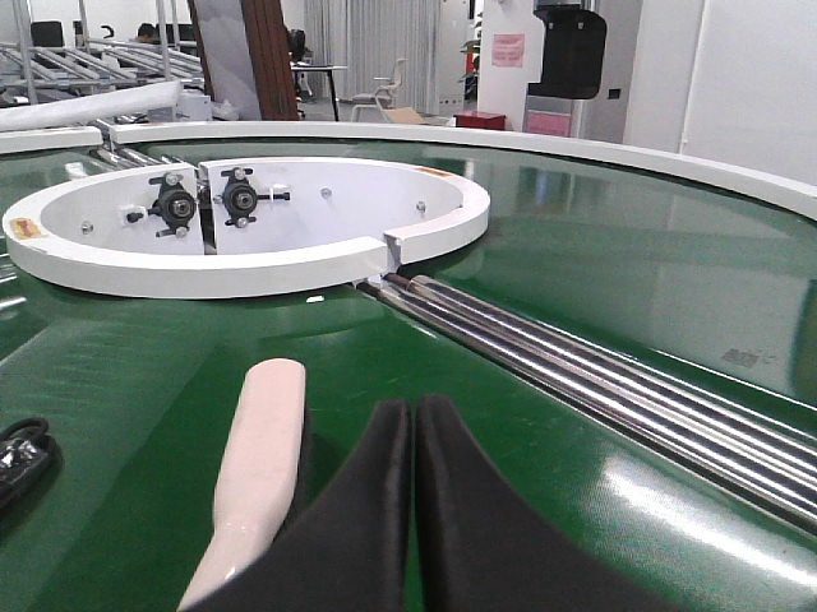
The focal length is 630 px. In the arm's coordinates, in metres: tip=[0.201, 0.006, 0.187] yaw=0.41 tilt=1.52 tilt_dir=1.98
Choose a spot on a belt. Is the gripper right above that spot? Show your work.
Belt: pixel (128, 381)
Spot straight below the gripper: below the picture
Gap right in the picture ≈ -0.207 m
Gap up in the picture ≈ 0.314 m
Picture right, in the arm's axes = (cos(yaw), sin(yaw)) = (cos(0.41), sin(0.41)) = (0.917, 0.399)
Picture up, in the arm's axes = (-sin(yaw), cos(yaw)) = (-0.399, 0.917)
Move = gap right × picture right + gap up × picture up = -0.207 × (0.917, 0.399) + 0.314 × (-0.399, 0.917) = (-0.315, 0.205) m
New position = tip + move = (0.201, 0.006) + (-0.315, 0.205) = (-0.114, 0.211) m
Length of the move = √((-0.315)² + 0.205²) = 0.376 m
Lined up (within 0.02 m)? 0.376 ≥ 0.02, so no
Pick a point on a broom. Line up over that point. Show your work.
Broom: pixel (261, 459)
Spot straight below the gripper: below the picture
Gap right in the picture ≈ -0.068 m
Gap up in the picture ≈ 0.149 m
Picture right, in the arm's axes = (cos(yaw), sin(yaw)) = (cos(0.41), sin(0.41)) = (0.917, 0.399)
Picture up, in the arm's axes = (-sin(yaw), cos(yaw)) = (-0.399, 0.917)
Move = gap right × picture right + gap up × picture up = -0.068 × (0.917, 0.399) + 0.149 × (-0.399, 0.917) = (-0.122, 0.110) m
New position = tip + move = (0.201, 0.006) + (-0.122, 0.110) = (0.079, 0.116) m
Length of the move = √((-0.122)² + 0.110²) = 0.164 m
Lined up before moving (within 0.02 m)? 0.164 ≥ 0.02, so no
